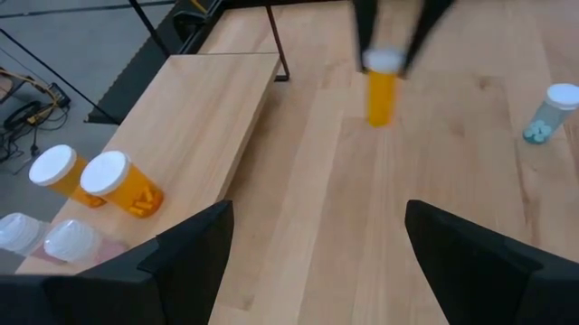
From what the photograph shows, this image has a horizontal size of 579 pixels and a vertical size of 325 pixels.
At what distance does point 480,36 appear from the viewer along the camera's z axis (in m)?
0.408

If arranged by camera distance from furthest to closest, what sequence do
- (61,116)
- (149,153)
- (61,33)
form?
(61,33) → (61,116) → (149,153)

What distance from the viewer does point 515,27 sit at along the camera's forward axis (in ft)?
1.320

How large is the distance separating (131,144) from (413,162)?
1.137ft

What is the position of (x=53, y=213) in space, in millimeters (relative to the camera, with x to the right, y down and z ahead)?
(-1284, 260, 1562)

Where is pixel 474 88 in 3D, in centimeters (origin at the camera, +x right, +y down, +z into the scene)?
(22.7, -9.7, 36.1)

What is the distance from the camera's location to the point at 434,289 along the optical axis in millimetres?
89

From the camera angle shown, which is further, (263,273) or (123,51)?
(123,51)

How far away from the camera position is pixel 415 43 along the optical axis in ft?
0.649

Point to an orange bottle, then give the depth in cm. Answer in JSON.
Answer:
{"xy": [382, 90], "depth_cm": 22.1}

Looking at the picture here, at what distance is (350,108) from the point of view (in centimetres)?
38.8

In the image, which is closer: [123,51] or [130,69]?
[130,69]

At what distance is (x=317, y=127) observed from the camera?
0.382 m

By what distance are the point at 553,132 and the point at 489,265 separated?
31.5 centimetres

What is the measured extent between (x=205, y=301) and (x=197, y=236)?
0.021m

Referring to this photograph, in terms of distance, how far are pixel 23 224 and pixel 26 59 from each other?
11.206ft

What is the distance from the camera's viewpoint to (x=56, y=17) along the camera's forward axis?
10.246 feet

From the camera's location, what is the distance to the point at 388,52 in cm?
21.0
